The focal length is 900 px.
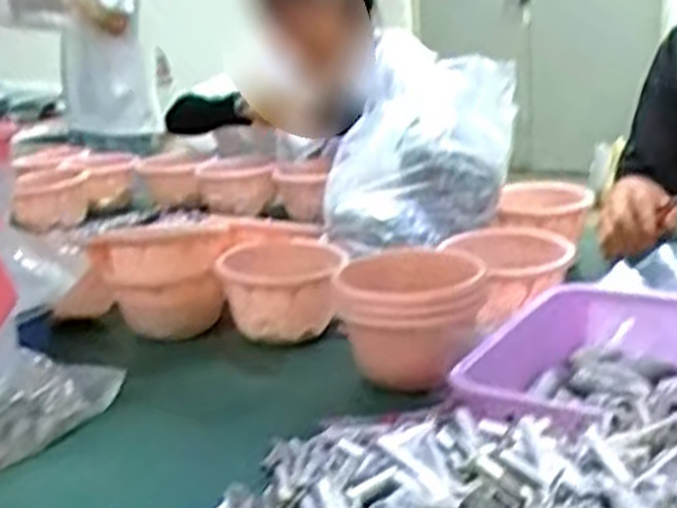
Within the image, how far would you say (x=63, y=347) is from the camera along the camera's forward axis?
1028mm

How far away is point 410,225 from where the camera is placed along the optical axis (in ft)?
3.350

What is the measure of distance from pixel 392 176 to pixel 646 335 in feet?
1.280

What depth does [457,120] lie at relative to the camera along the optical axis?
3.628 feet

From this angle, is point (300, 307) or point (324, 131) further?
point (324, 131)

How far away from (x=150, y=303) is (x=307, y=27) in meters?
0.814

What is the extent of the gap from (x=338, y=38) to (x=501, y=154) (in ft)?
2.184

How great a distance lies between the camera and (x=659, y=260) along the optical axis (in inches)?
36.01

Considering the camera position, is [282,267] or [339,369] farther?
[282,267]

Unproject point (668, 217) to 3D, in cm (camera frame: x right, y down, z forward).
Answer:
(38.0, -4.2, 103.4)

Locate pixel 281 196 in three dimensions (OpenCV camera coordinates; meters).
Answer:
(-0.096, -0.096, 1.517)

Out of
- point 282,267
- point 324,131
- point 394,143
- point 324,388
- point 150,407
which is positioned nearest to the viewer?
point 150,407

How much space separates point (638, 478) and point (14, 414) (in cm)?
51.7

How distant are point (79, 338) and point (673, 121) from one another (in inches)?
34.42

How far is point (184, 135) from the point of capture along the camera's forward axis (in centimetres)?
172.5

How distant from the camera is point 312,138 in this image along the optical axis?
5.576 ft

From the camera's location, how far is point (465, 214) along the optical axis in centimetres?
106.4

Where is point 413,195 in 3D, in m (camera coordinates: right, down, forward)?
(0.090, -0.070, 1.079)

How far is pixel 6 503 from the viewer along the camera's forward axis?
0.683 m

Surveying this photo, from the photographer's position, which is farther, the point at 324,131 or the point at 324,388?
the point at 324,131

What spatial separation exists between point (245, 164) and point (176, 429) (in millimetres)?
896

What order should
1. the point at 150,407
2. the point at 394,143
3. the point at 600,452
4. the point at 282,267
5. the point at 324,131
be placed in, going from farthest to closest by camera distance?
the point at 324,131 > the point at 394,143 > the point at 282,267 > the point at 150,407 > the point at 600,452

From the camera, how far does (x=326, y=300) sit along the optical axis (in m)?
0.974
